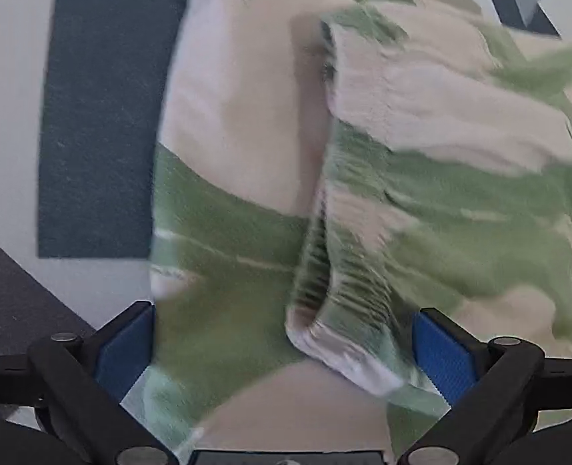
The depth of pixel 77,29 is 18.6 centimeters.
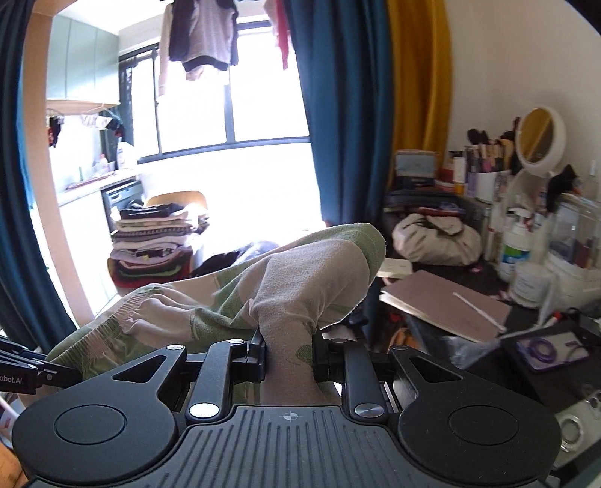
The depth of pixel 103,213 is 191.0 centimeters.
